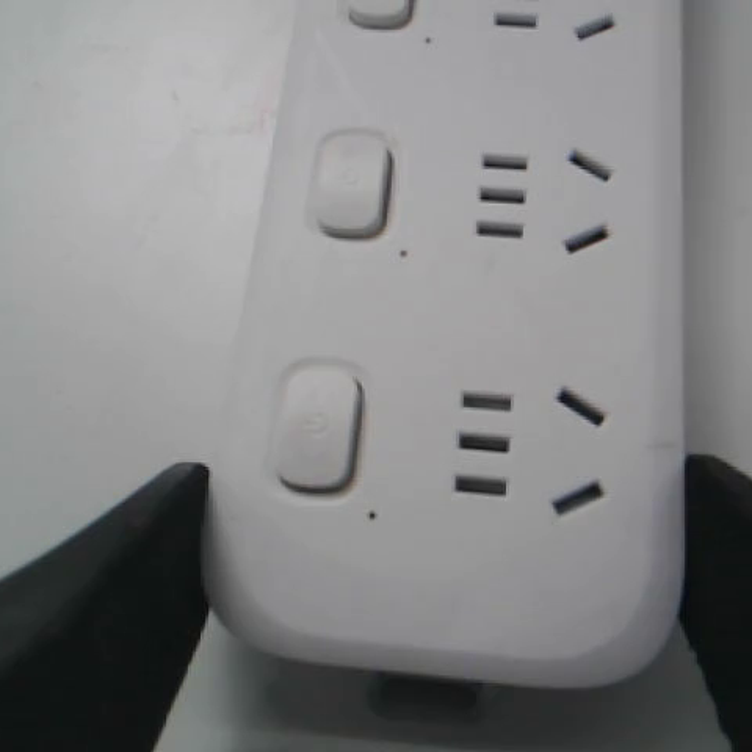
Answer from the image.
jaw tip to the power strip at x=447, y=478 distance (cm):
2.2
